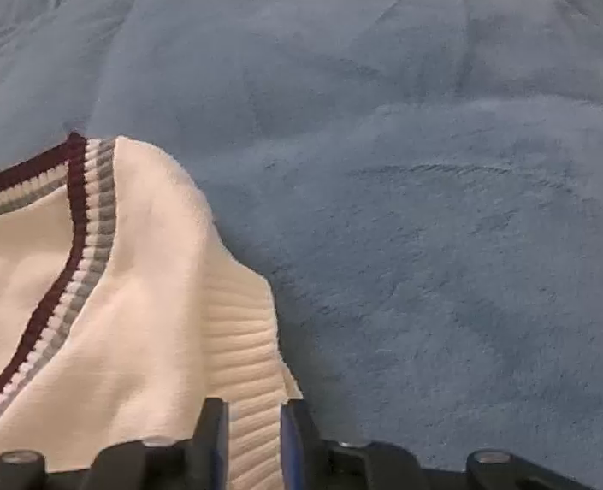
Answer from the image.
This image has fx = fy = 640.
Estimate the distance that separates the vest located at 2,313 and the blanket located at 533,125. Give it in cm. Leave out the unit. 24.2
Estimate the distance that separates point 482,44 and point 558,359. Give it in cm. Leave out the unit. 17.2
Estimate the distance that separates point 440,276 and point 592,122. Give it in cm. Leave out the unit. 10.2
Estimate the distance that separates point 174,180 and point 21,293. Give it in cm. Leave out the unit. 9.4
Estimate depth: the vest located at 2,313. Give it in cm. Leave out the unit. 26.0
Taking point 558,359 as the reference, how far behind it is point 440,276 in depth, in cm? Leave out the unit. 3.1
